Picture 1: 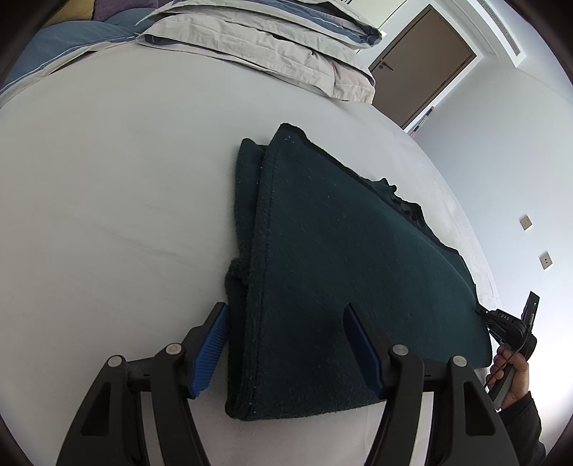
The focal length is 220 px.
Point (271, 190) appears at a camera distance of 0.180m.
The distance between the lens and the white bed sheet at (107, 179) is 0.124m.
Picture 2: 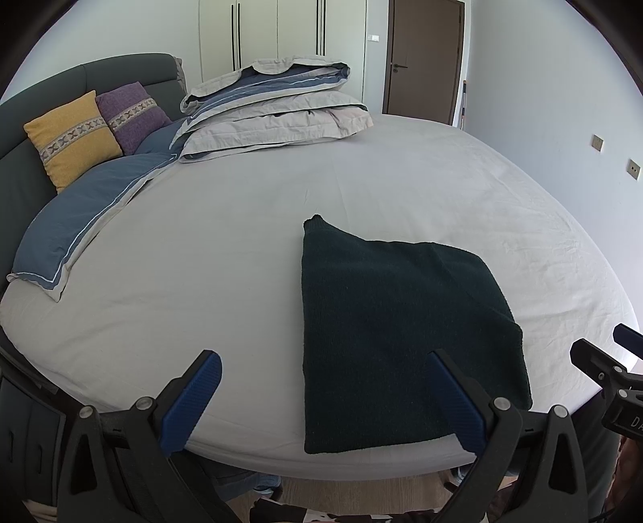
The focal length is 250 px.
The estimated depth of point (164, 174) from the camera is 0.707m.
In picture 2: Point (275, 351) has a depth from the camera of 0.273m.
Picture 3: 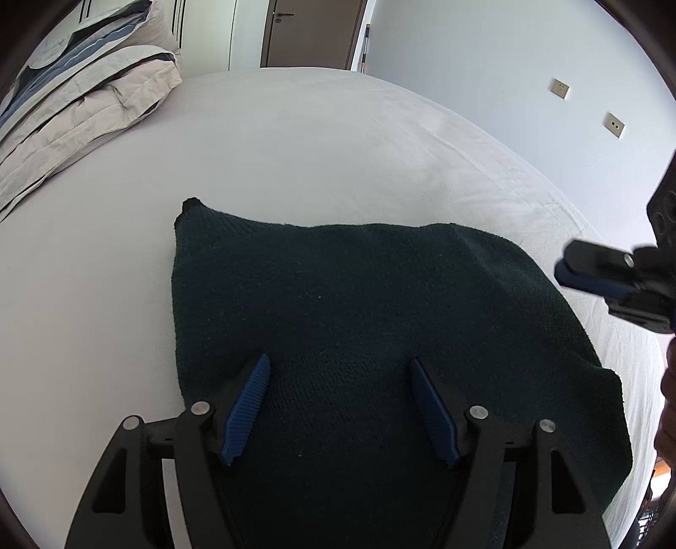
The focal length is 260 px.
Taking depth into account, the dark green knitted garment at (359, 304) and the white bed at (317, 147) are 0.248m apart.
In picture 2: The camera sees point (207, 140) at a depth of 0.743m.
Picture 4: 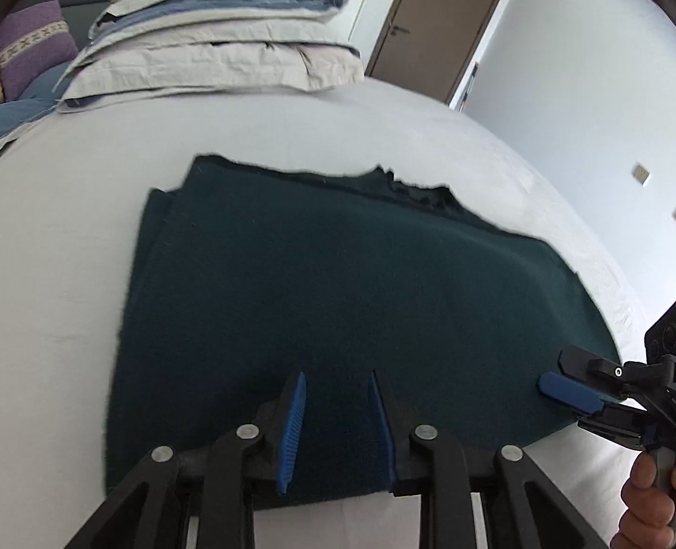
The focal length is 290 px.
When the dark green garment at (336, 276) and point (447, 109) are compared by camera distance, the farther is point (447, 109).
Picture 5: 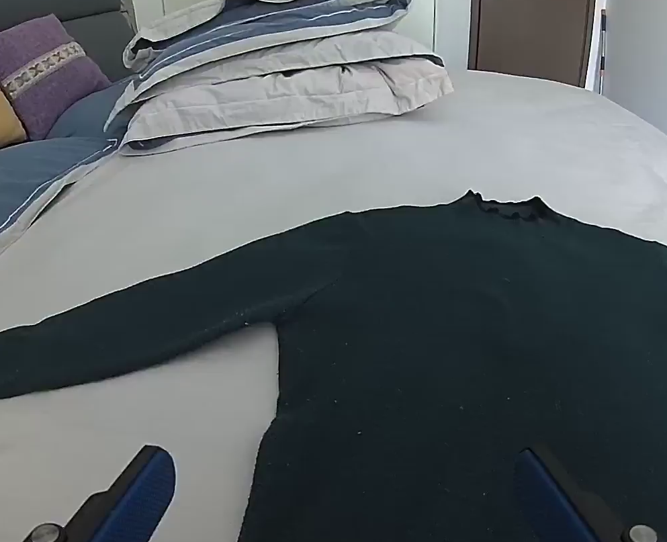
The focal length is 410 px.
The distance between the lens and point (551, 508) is 0.081m.
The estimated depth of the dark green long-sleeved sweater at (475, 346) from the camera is 0.329m.
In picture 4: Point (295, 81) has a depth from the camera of 0.552m.
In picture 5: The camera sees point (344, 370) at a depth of 0.315m.
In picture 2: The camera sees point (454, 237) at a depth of 0.429m.
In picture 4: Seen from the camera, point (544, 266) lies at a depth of 0.326m.
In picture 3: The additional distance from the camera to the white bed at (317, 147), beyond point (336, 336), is 0.169m.
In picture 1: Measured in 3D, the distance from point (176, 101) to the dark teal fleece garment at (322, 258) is 0.270m.
